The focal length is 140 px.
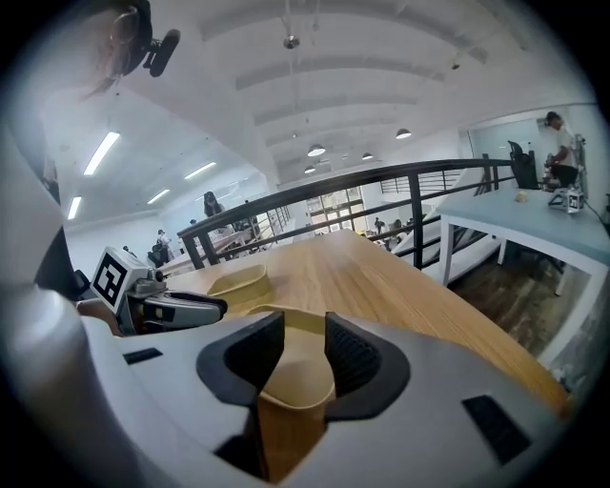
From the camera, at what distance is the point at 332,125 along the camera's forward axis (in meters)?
3.829

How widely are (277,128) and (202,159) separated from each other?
2499 mm

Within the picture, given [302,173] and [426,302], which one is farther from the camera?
[302,173]

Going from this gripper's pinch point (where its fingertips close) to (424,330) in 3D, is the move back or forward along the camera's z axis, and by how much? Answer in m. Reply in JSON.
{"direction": "forward", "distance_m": 0.032}

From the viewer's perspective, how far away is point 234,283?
1.346 ft

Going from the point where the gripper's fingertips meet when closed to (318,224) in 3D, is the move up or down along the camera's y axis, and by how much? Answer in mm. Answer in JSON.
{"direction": "up", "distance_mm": 163}

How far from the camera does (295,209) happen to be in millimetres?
6790

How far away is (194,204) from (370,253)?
589.2cm

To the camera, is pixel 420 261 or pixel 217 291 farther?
pixel 420 261

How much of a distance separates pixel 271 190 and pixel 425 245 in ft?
15.985

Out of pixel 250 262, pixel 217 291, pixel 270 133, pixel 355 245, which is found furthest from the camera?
pixel 270 133

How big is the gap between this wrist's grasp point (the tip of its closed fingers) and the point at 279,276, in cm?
31.4

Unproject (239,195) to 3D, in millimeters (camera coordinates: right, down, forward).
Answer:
(-2269, -1688, 4719)

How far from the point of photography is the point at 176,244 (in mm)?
4270

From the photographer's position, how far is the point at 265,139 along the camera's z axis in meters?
3.839

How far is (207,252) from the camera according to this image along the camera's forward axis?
829 mm

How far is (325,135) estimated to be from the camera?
4.328 m

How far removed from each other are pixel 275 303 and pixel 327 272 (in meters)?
0.149

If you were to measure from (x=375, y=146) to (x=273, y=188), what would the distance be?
15.237 feet

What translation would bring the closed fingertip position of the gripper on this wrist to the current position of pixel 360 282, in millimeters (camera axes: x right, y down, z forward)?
(125, 29, 177)

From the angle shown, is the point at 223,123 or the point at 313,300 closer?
the point at 313,300

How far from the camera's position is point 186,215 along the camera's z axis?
14.347 feet

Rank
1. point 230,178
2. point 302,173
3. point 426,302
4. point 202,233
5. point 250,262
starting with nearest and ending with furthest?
point 426,302 < point 250,262 < point 202,233 < point 230,178 < point 302,173

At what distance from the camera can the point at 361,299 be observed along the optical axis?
0.237 meters

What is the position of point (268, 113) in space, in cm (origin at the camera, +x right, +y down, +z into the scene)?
(-90.0, -328.9, 286.5)

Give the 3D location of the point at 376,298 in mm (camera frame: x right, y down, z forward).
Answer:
(126, 97, 227)

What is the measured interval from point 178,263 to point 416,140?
6998mm
